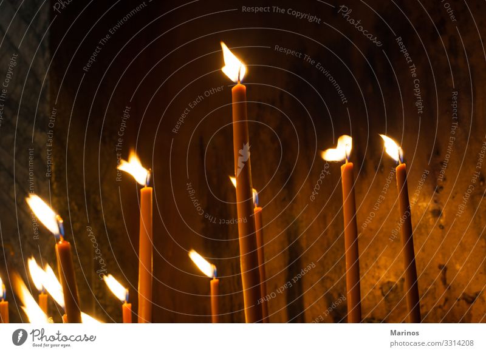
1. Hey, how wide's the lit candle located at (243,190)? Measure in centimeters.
I'd put it at 0.8cm.
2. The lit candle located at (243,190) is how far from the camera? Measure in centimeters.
Maybe 52.0cm.
